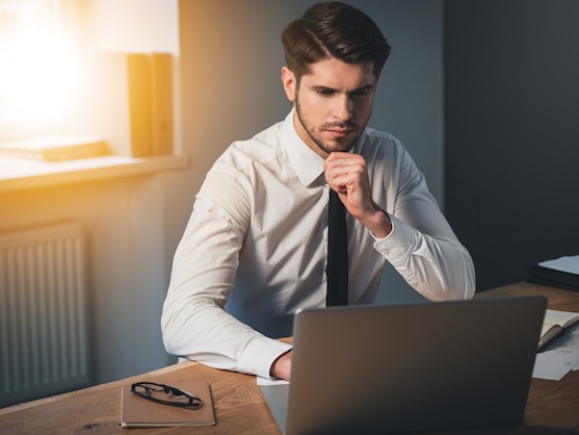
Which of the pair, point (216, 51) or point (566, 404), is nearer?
point (566, 404)

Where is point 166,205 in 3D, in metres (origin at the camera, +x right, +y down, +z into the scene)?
(-0.42, -0.04, 3.12)

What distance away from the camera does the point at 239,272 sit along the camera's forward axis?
2.16 m

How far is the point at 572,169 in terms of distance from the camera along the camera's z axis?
3.22 metres

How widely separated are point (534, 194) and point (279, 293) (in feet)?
5.07

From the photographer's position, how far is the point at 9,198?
9.59ft

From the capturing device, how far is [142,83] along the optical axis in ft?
9.72

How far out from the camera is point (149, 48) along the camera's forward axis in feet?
10.2

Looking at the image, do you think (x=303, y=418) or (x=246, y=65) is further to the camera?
(x=246, y=65)

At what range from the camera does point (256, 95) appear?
10.8ft

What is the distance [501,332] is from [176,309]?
2.36ft

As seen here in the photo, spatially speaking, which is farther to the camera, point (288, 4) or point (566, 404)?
point (288, 4)

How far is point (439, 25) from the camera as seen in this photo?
3736 mm

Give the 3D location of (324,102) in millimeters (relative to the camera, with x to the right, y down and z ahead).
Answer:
(79, -258, 2056)

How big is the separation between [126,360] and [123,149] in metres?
0.77

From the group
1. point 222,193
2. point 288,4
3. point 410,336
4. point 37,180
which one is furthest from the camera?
point 288,4

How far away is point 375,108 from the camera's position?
12.2ft

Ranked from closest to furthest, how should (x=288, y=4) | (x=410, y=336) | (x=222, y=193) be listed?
(x=410, y=336) < (x=222, y=193) < (x=288, y=4)

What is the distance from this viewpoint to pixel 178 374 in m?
1.65

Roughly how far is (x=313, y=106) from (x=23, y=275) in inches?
52.0

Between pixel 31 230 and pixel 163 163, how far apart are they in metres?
0.48

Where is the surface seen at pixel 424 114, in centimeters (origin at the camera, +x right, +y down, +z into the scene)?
(56, -43, 382)

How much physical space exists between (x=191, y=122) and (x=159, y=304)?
642 mm
